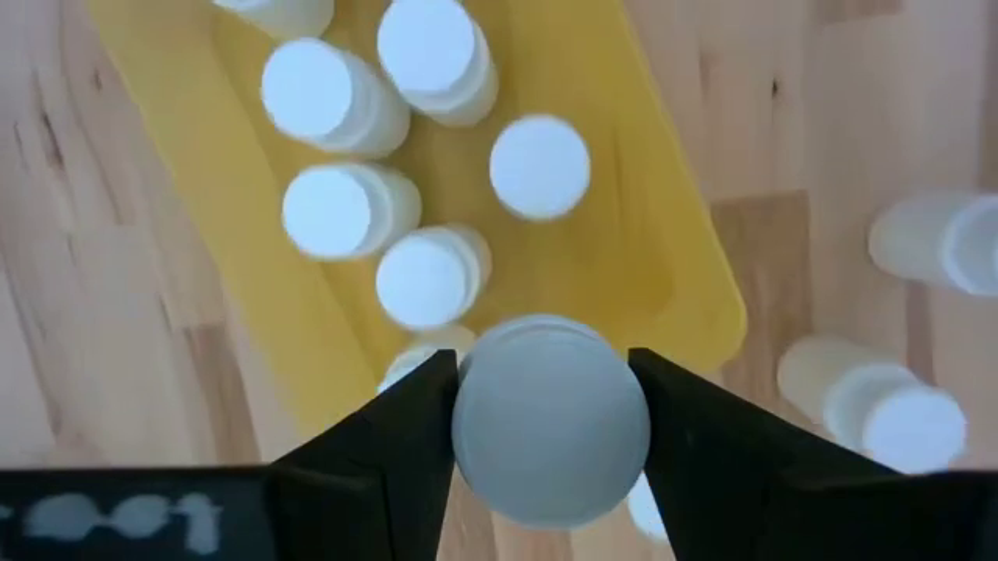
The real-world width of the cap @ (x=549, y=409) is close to 3.5 cm.
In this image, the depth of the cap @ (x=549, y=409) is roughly 8.8 cm.
